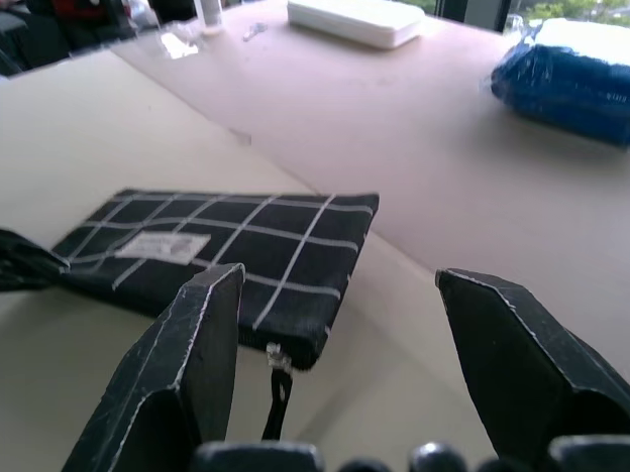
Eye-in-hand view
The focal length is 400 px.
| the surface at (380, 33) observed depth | 481 millimetres |
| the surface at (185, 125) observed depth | 398 millimetres |
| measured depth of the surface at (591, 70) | 308 millimetres |
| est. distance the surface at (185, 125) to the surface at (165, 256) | 215 millimetres |
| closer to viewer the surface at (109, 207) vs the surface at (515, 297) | the surface at (515, 297) |
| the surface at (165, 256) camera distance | 227 millimetres |
